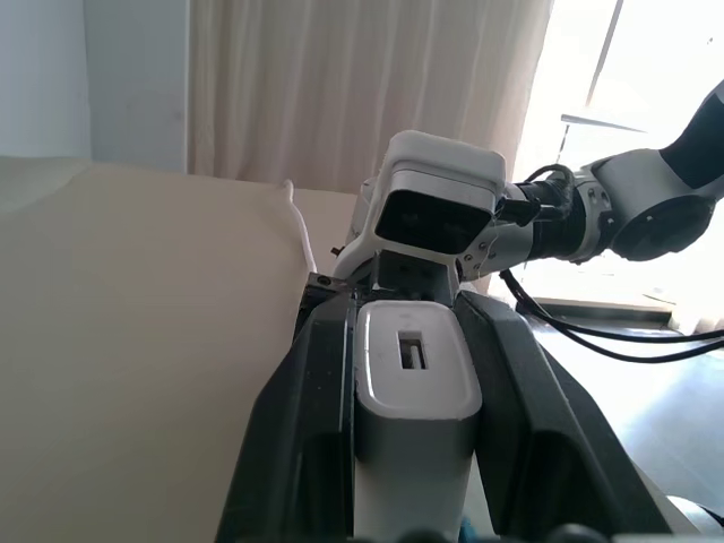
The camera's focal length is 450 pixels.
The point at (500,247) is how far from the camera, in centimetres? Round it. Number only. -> 30
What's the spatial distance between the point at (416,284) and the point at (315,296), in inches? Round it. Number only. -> 2
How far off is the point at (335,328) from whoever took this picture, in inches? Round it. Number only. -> 3
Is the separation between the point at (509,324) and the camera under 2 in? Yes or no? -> no
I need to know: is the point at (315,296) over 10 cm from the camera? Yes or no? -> yes
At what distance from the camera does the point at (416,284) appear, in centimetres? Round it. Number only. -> 20
